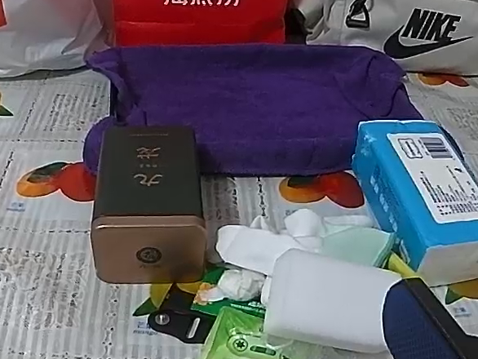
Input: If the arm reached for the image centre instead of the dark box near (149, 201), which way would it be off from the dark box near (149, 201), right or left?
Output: right
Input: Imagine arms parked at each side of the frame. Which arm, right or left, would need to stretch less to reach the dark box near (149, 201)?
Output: left
